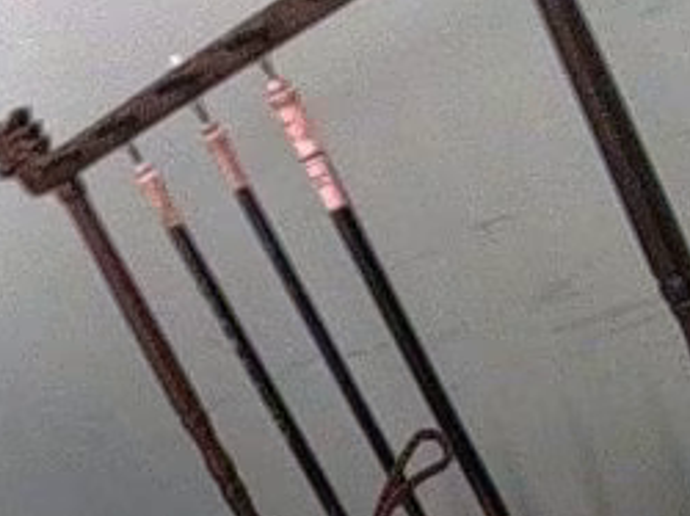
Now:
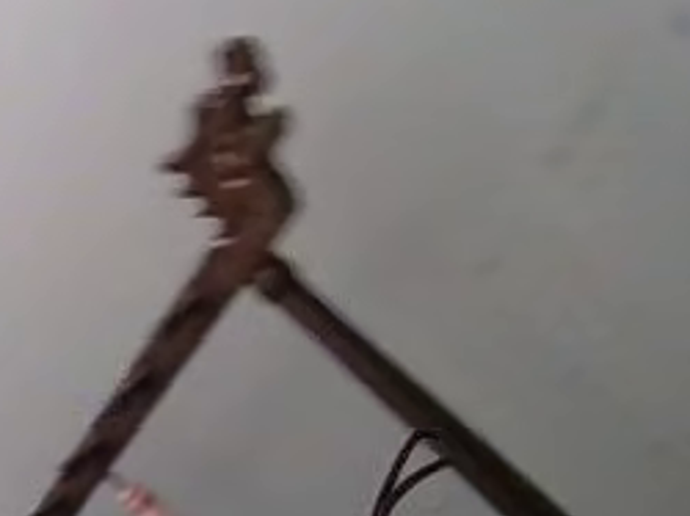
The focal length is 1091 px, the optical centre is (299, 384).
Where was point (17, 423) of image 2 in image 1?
[99, 11]
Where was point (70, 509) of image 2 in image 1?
[203, 83]
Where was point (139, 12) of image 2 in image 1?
out of view
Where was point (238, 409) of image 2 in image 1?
[338, 68]
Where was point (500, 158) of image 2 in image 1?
out of view
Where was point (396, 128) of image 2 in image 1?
out of view
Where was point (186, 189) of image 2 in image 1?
out of view
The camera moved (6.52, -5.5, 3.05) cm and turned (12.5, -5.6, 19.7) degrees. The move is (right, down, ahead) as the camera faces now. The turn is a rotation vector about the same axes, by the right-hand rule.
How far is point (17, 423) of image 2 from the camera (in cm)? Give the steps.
Match in image 1: (99, 11)
Lens distortion: small
With the camera's turn undone = (99, 11) rotated by (-12.5, 5.6, -19.7) degrees = (144, 327)
Shift in x = 144 − 17 = 127 px
Pixels from centre = 144 − 299 = -155 px
Depth = (focal length × move right − pixels from centre × move ahead) / shift = (1091 × 6.52 − (-155) × 3.05) / 127 = (7113.32 − (-472.75)) / 127 = 7586.07 / 127 = 59.7 cm
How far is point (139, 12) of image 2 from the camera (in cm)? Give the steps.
Match in image 1: out of view, so can't triangulate
Estimated depth ≈ 41.0 cm
